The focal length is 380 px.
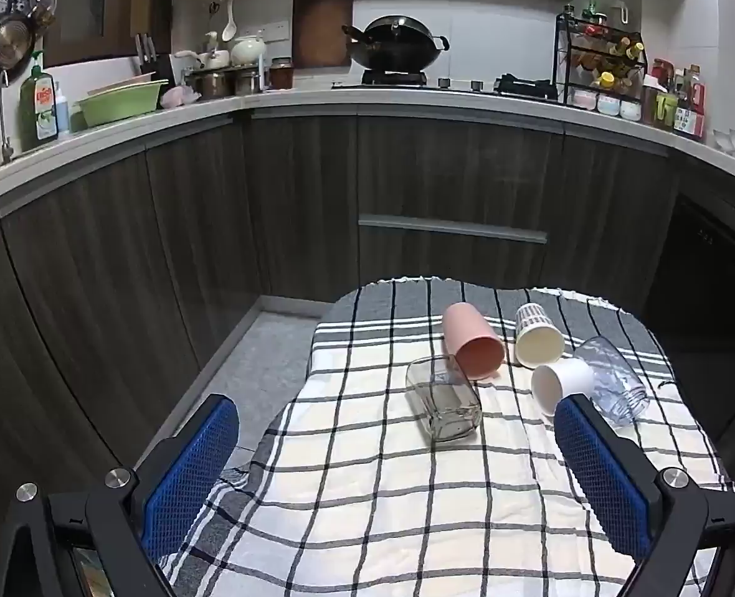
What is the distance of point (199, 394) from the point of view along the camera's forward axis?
108.7 centimetres

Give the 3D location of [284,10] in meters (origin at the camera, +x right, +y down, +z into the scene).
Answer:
(-0.393, -1.255, 1.305)

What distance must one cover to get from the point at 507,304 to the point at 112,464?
0.933 metres

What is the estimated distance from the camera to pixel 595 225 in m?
1.012

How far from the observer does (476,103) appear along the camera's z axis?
0.906m

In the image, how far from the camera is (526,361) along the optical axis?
519mm

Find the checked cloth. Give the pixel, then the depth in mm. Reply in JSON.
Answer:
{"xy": [370, 538], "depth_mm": 318}

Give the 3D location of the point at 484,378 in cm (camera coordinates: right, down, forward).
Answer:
(16.1, 11.2, 50.7)

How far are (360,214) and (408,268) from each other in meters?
0.238

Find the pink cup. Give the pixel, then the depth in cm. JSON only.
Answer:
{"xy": [473, 338], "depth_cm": 47.7}

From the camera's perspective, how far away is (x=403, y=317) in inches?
25.07

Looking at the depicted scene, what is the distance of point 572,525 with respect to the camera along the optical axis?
0.303 metres

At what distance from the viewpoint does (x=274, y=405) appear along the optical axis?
1100 mm

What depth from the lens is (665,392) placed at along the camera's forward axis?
44.3 centimetres

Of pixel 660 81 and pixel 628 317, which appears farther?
pixel 660 81

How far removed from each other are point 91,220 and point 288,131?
668 millimetres

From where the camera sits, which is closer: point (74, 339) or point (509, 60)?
point (74, 339)

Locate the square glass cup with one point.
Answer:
(444, 398)

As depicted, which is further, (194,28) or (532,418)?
(194,28)

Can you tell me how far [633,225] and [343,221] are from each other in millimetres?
939
